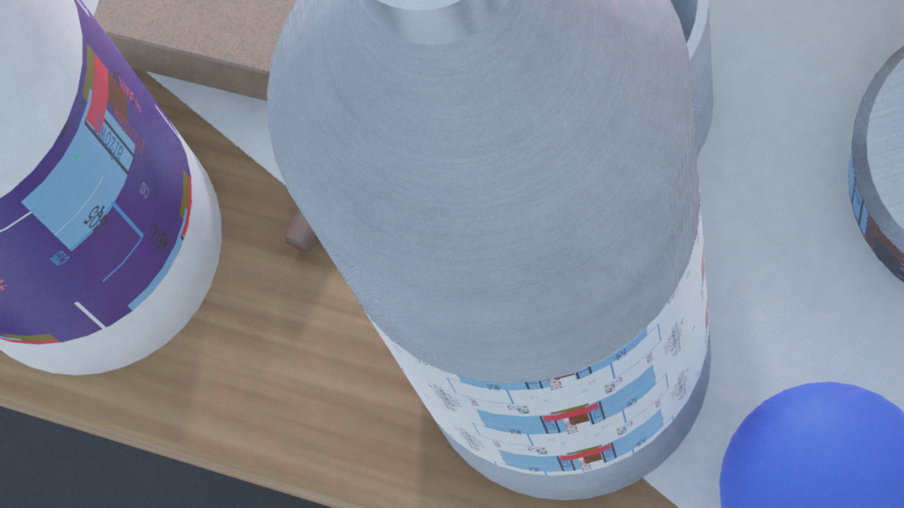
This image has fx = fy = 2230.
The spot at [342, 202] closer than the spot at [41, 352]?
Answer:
yep
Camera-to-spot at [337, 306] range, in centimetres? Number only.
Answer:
69.6
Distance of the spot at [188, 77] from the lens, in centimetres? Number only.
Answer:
71.6
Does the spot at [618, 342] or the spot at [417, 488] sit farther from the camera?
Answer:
spot at [417, 488]
